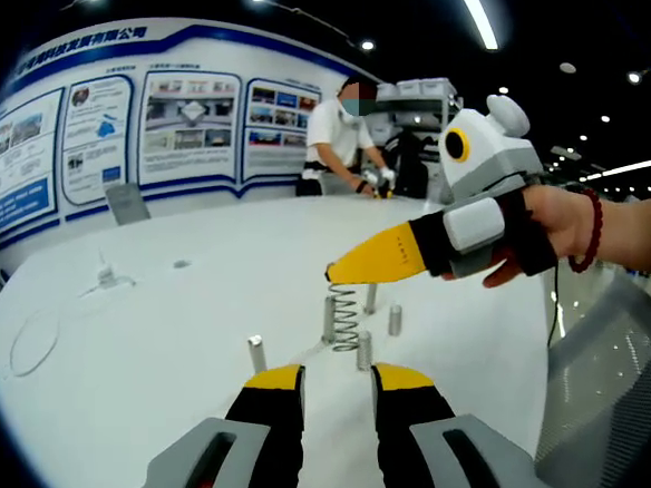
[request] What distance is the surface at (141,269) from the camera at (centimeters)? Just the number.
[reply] 38.6
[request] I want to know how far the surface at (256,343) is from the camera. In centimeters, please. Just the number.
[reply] 17.0
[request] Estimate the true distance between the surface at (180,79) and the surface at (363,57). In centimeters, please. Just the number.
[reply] 264.3
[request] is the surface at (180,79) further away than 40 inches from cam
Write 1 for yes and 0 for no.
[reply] 1
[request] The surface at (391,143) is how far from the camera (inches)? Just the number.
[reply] 88.2
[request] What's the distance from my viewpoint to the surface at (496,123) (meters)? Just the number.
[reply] 0.124
